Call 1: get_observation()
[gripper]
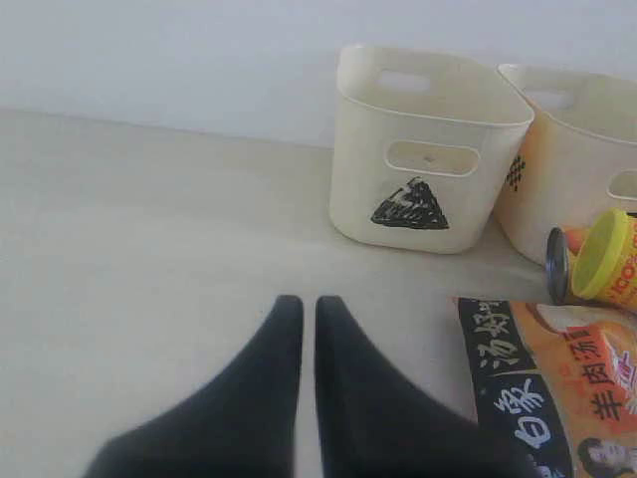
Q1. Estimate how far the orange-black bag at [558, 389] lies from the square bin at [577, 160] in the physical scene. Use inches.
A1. Approximately 9.1 inches.

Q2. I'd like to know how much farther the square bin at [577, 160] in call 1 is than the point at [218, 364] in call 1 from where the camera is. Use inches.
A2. It's 3.6 inches deeper.

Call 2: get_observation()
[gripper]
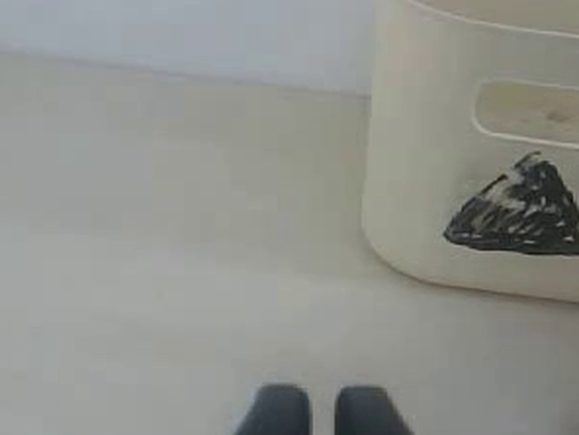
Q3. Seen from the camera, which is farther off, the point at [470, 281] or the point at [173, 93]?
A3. I think the point at [173, 93].

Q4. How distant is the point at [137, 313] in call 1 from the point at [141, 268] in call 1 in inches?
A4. It's about 2.2 inches.

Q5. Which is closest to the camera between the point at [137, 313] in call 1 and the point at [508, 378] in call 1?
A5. The point at [508, 378] in call 1 sits closer.

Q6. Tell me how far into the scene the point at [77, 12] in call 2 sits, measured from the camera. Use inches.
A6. Depth: 26.0 inches.

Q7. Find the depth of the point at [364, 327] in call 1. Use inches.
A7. Roughly 15.0 inches from the viewpoint.

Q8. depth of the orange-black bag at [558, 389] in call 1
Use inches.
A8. It's roughly 10.6 inches from the lens.

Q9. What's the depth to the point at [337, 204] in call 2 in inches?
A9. It's roughly 21.2 inches from the lens.

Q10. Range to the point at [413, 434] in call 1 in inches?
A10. Close to 2.2 inches.

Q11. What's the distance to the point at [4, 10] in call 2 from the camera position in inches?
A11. It's roughly 26.1 inches from the lens.

